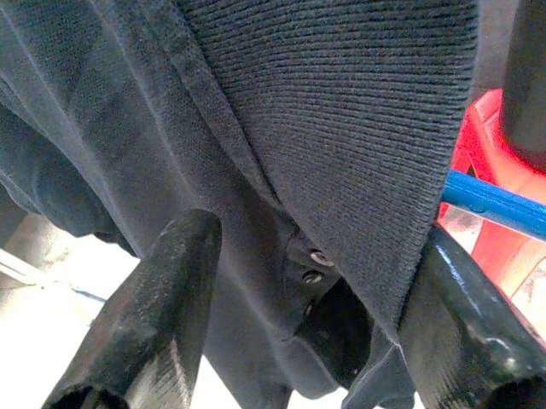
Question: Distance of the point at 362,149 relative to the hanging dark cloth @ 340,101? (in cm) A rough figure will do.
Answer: approx 1 cm

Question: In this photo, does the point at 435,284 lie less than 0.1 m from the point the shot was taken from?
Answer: yes

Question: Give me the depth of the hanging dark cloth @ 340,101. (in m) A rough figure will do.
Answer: Roughly 0.07 m from the viewpoint.

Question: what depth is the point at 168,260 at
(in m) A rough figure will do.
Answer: Its depth is about 0.07 m.

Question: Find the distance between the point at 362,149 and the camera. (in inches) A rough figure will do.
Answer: Roughly 3 in.

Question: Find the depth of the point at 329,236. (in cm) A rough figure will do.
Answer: Around 9 cm.

